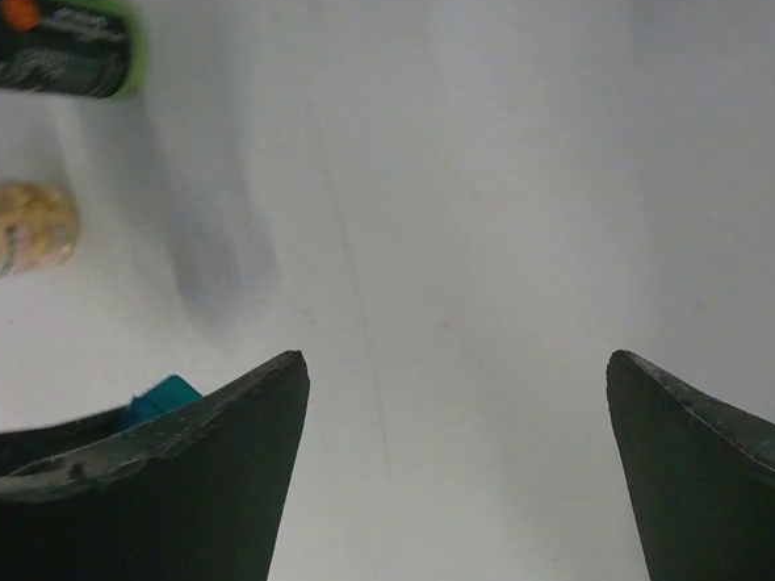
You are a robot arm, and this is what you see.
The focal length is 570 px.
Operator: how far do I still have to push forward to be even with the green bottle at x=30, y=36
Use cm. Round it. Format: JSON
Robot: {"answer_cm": 14}
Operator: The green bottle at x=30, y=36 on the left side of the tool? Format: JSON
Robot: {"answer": true}
